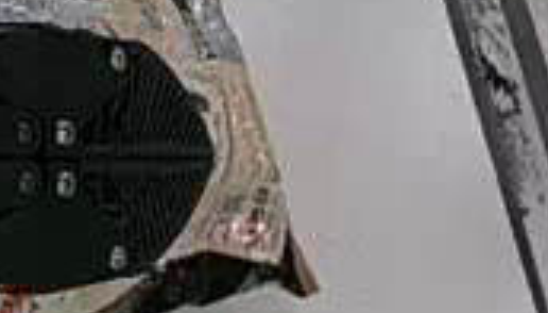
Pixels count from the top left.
Which is farther away in this picture, the surface at (412, 145) or the surface at (364, 298)? the surface at (412, 145)
Identify whichever of the surface at (454, 183) and the surface at (511, 158) lies farther from the camera. the surface at (511, 158)
Would you say the surface at (463, 33) sits under 1.1 m away from the camera? no
How far off is the surface at (336, 164) from whoever took this picture? 0.415 m
Find the real distance, not the image one, between the surface at (511, 158) and the surface at (364, 298). 2.161 m
Looking at this photo, what's the depth of the surface at (546, 292)? 2.251 m
how far away is the surface at (546, 292) from the surface at (336, 164) 2.094 m
